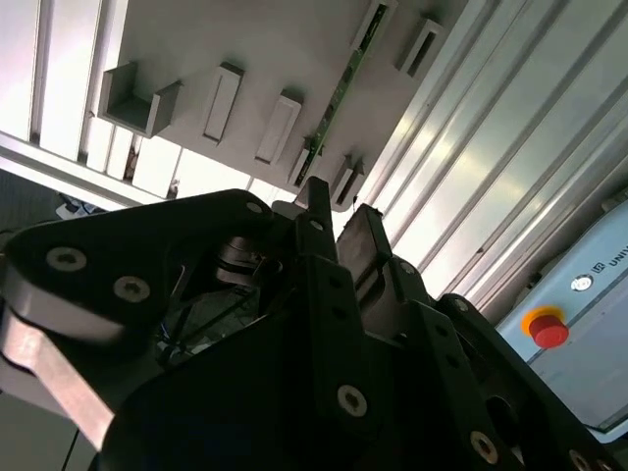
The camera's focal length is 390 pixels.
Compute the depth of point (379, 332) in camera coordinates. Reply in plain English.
Somewhere near 111 millimeters.

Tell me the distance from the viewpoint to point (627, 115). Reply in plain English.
I'd estimate 293 millimeters.

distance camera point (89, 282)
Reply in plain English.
Roughly 66 millimeters.

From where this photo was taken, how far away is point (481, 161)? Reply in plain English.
318 millimeters or so.

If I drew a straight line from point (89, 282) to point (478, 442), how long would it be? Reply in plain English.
It's about 72 millimeters.

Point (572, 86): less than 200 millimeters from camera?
no

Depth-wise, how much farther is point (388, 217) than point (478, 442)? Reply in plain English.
Roughly 283 millimeters farther from the camera.

